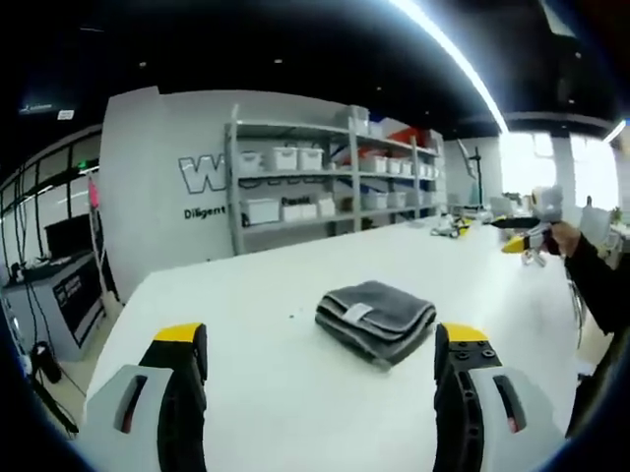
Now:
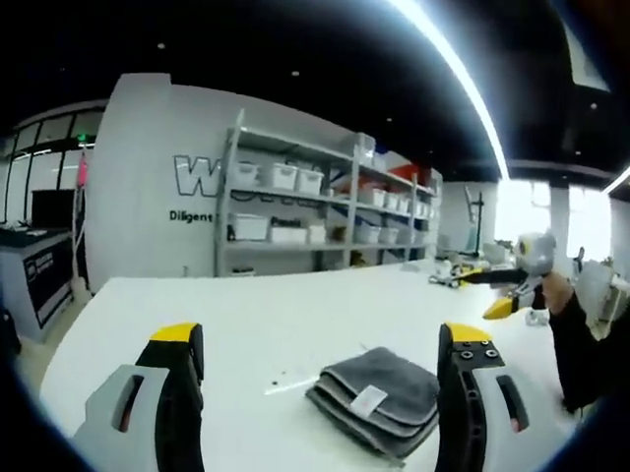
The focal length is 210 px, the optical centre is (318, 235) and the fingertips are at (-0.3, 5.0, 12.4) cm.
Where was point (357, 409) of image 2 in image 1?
[348, 318]
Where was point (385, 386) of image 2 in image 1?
[373, 304]
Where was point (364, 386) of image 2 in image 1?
[354, 303]
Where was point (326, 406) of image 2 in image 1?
[327, 322]
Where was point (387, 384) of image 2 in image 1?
[375, 303]
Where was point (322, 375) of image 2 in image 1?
[324, 298]
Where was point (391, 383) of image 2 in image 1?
[379, 302]
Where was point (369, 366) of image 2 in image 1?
[360, 290]
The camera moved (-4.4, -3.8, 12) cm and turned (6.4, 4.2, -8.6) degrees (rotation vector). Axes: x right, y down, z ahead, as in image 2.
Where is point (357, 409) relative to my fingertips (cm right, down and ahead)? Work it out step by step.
In image 1: (348, 318)
Lens distortion: too large to triangulate
Depth by eye ≈ 18.6 cm
Right of the camera ≈ 4.8 cm
Down from the camera ≈ 21.2 cm
From the fingertips = (right, down, depth) - fingertips = (4.8, 21.2, 18.6) - (-0.3, 5.0, 12.4) = (5.1, 16.2, 6.2) cm
Would closing now pinch that exact spot? no
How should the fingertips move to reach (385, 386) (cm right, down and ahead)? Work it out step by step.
In image 1: (373, 304)
Lens distortion: too large to triangulate
Depth by eye ≈ 22.6 cm
Right of the camera ≈ 9.4 cm
Down from the camera ≈ 21.2 cm
From the fingertips = (right, down, depth) - fingertips = (9.4, 21.2, 22.6) - (-0.3, 5.0, 12.4) = (9.7, 16.2, 10.2) cm
Would closing now pinch that exact spot? no
